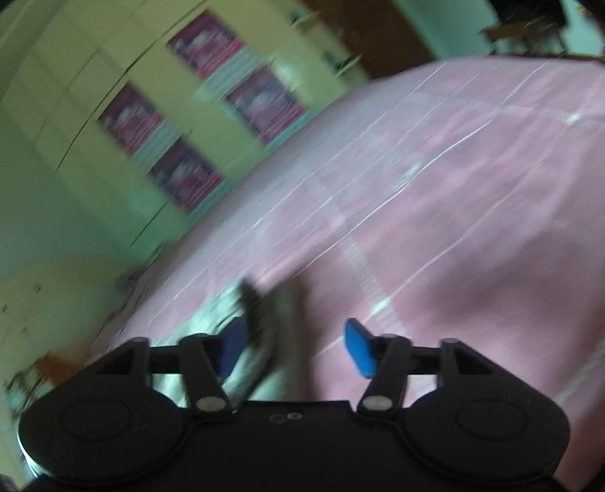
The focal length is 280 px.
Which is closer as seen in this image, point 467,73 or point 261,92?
point 467,73

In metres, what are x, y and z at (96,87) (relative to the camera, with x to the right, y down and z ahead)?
(-1.492, -1.258, 1.307)

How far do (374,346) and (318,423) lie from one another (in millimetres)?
52

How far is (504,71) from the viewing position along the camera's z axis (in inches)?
10.16

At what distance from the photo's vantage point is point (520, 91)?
0.215 metres

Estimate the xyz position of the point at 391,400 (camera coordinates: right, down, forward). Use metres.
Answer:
(0.021, 0.033, 0.060)

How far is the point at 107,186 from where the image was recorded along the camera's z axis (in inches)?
65.14

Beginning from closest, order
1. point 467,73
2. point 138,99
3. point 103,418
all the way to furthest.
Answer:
point 103,418 → point 467,73 → point 138,99

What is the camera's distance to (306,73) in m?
1.564

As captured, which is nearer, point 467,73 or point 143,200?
point 467,73

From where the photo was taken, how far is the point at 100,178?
1614 millimetres

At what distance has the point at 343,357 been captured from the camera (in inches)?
8.14

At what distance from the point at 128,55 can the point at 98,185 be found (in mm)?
980

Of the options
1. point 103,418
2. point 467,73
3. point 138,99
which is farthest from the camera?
point 138,99

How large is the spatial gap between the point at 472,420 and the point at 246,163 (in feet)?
6.434

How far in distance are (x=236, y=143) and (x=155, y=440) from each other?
1951 millimetres

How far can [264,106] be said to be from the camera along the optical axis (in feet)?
5.359

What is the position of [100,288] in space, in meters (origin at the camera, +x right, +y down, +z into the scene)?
(-1.311, 0.156, 1.459)

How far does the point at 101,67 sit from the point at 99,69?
0.078 feet

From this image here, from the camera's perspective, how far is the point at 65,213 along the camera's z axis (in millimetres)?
1556

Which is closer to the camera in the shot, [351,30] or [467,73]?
[467,73]

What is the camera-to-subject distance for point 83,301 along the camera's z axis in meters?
1.291

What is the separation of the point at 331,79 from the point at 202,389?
2010 mm
